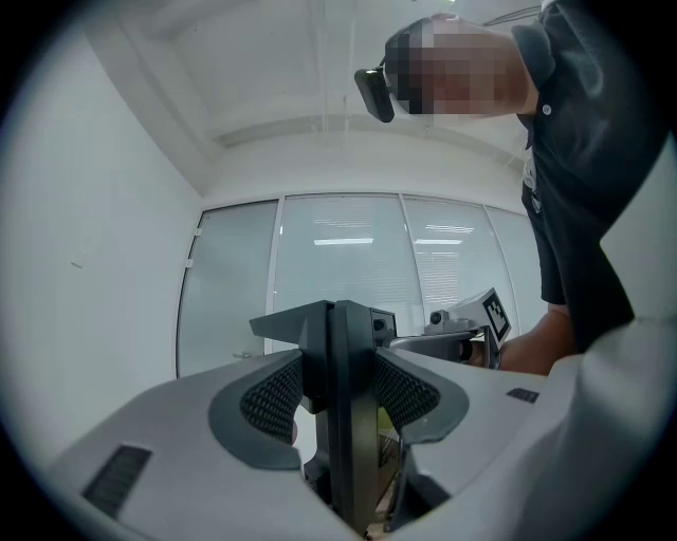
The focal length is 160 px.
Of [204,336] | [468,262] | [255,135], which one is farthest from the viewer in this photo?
[255,135]

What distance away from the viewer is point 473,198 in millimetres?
1373

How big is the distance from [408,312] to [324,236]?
85.1cm

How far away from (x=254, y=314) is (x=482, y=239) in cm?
210.4

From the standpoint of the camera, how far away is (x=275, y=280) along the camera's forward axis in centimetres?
112.3

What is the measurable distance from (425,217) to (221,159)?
2.635 m

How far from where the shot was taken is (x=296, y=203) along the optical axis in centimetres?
134.4

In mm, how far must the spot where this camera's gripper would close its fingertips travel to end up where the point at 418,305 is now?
1115

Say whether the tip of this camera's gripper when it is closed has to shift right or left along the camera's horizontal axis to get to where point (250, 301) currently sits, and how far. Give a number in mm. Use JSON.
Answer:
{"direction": "left", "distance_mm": 665}

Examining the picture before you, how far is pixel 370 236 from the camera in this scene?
1234 mm

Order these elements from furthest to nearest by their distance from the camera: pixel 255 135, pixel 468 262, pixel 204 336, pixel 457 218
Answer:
pixel 255 135
pixel 457 218
pixel 468 262
pixel 204 336

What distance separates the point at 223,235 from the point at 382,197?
150.1cm

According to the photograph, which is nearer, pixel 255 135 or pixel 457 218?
pixel 457 218

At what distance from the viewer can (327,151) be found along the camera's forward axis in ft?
5.116

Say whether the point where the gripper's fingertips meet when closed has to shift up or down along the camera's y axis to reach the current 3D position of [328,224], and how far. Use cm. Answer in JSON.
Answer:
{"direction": "up", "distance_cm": 43.7}

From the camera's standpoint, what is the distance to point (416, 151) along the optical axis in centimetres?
159.6

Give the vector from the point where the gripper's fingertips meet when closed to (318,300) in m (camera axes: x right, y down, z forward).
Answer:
(-0.147, 0.150, 0.979)

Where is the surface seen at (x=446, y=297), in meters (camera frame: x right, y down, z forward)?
(0.814, 0.197, 1.062)

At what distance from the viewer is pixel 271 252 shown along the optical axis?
118.0 cm

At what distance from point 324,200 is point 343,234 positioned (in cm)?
39.3

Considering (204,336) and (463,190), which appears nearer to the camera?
(204,336)

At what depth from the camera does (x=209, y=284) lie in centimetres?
112.0

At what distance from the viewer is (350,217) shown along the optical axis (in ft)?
4.232

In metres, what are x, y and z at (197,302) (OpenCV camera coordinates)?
(-1.192, 0.265, 1.070)

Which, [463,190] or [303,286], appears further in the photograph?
[463,190]

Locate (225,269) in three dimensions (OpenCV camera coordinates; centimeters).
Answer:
(-93.5, -1.2, 115.9)

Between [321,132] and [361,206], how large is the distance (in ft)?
4.501
